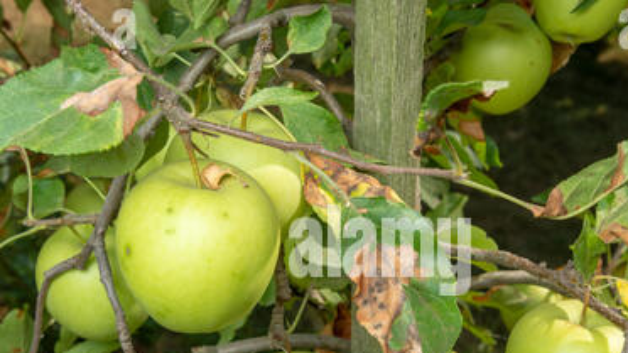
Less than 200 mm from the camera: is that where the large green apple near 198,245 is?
No.

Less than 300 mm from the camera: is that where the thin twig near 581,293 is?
No.

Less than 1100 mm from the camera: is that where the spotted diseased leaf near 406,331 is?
Yes.

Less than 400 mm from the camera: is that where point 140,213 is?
No.

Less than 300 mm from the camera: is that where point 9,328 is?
No.

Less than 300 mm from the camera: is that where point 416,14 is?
No.

